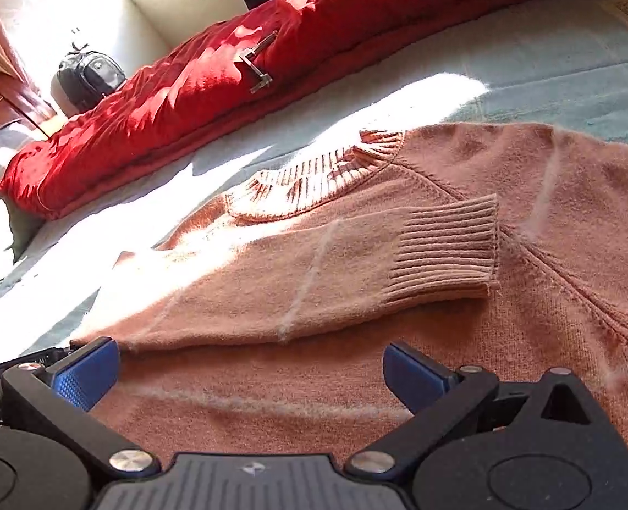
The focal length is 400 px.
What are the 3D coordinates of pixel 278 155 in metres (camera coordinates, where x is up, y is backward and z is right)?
(0.104, -0.419, -0.036)

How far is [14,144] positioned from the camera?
1133 mm

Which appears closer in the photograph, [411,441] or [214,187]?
[411,441]

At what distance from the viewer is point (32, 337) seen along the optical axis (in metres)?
0.499

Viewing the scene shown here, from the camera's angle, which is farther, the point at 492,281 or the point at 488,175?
the point at 488,175

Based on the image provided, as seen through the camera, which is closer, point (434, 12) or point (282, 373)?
point (282, 373)

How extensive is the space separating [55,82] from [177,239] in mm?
1741

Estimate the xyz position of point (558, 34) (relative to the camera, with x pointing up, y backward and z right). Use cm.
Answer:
(20.4, -29.8, 24.3)

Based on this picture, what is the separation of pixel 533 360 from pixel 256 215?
0.826ft

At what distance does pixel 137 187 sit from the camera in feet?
2.162

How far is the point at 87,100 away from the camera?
5.196ft

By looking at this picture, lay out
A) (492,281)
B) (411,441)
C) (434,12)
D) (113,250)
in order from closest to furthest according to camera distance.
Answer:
(411,441) < (492,281) < (434,12) < (113,250)

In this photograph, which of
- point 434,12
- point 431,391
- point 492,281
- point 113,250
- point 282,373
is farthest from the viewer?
point 113,250

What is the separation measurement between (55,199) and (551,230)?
3.415 ft

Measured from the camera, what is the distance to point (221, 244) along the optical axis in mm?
346

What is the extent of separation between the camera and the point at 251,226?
34.6 centimetres

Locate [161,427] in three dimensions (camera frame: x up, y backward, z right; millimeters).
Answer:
(-114, -237, -95)

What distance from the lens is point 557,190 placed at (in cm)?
20.1

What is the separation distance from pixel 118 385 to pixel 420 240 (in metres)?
0.250

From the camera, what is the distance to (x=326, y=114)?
1.389 ft

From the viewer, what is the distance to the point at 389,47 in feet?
1.469

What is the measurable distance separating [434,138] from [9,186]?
1.261 m

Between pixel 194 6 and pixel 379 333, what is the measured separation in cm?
246.5
